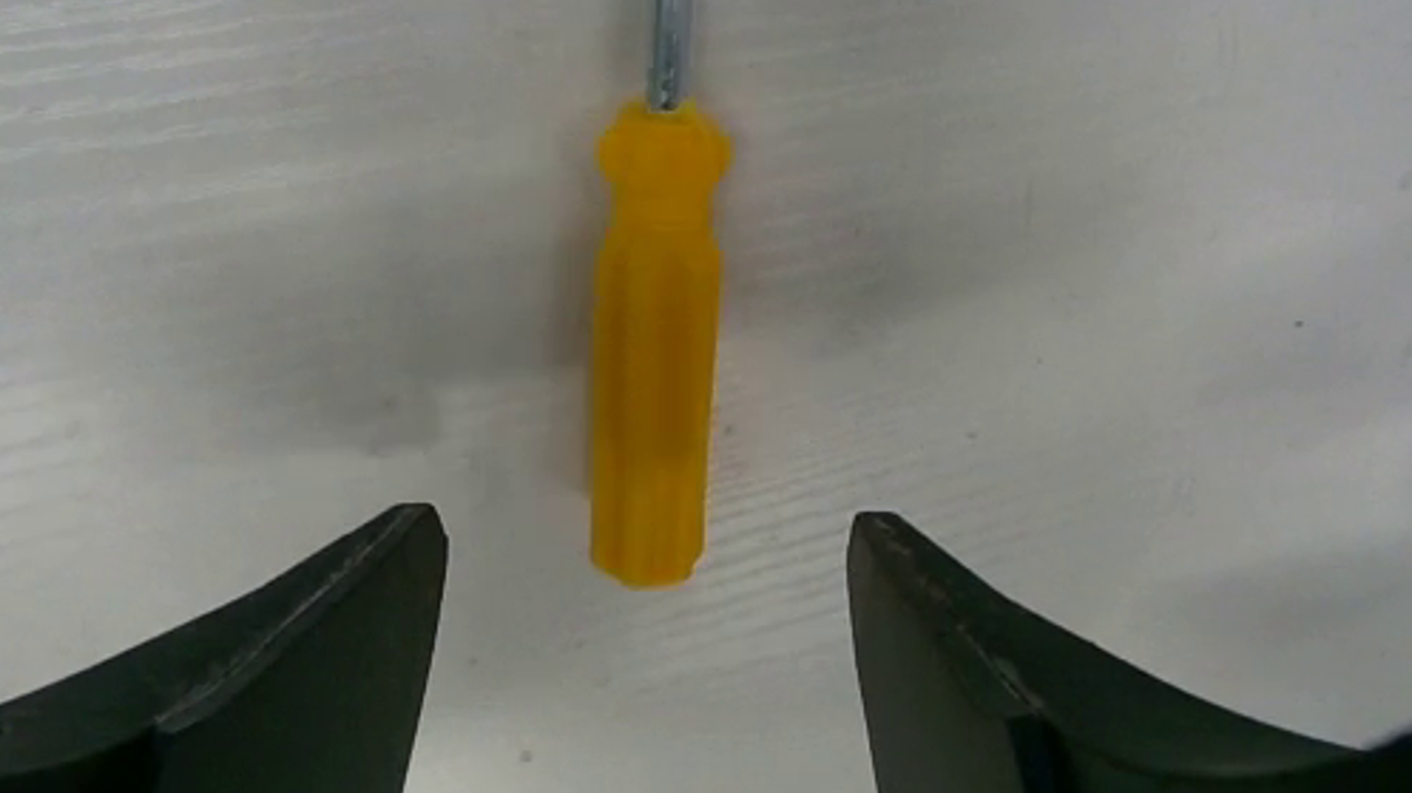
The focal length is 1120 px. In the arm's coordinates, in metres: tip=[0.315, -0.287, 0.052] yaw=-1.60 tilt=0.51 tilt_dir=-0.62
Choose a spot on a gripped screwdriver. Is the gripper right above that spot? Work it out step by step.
Gripped screwdriver: pixel (660, 152)
Where the gripper would land: (624, 490)
Error right in the picture ≈ 0.007 m
Error up in the picture ≈ 0.047 m
Picture right, in the arm's axes = (cos(yaw), sin(yaw)) = (cos(-1.60), sin(-1.60)) = (-0.029, -1.000)
Picture up, in the arm's axes = (-sin(yaw), cos(yaw)) = (1.000, -0.029)
Move = error right * picture right + error up * picture up = 0.007 * (-0.029, -1.000) + 0.047 * (1.000, -0.029) = (0.047, -0.008) m
Goal = tip + move = (0.315, -0.287) + (0.047, -0.008) = (0.362, -0.295) m
Length of the move = sqrt(0.047^2 + (-0.008)^2) = 0.048 m
Lined up (within 0.02 m)? 0.048 >= 0.02, so no
